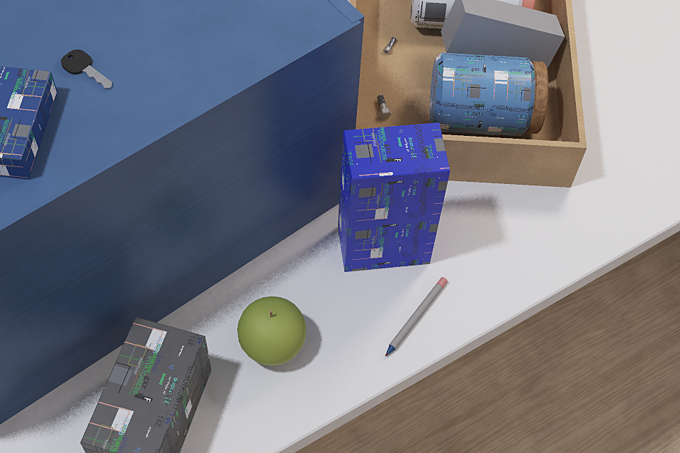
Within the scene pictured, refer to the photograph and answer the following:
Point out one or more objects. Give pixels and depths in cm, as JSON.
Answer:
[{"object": "key", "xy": [83, 66], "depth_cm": 84.7}, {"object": "jar", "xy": [488, 94], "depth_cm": 110.3}]

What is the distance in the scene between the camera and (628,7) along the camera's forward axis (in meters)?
1.292

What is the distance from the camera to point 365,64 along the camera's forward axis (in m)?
1.222

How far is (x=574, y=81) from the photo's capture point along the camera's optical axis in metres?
1.125

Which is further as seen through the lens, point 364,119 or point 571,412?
point 571,412

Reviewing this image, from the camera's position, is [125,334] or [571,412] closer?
[125,334]

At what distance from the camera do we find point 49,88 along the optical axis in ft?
2.664

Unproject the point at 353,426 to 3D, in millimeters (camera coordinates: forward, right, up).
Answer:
(1739, 24, -344)

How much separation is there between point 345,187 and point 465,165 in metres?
0.187

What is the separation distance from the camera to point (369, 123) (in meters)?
1.175

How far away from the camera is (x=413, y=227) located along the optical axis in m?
1.012

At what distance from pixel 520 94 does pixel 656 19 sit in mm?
296

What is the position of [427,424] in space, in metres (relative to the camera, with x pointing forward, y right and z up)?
(1.746, 0.151, -0.341)

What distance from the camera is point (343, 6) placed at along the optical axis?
2.941 feet

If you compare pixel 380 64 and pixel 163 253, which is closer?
pixel 163 253

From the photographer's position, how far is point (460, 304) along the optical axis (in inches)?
41.63

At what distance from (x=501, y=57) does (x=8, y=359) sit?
1.995 feet

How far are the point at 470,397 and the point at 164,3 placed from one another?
1.083 m
